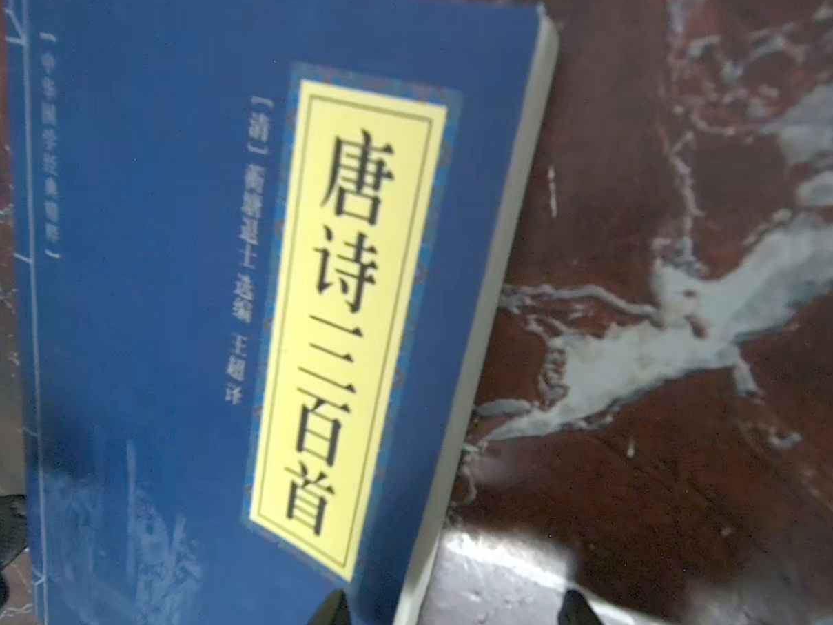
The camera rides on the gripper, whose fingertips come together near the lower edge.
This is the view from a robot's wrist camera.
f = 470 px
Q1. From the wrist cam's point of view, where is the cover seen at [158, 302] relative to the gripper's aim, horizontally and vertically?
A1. The offset is 0.070 m to the left and 0.048 m up.

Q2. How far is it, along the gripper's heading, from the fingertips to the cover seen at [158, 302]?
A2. Approximately 0.040 m.

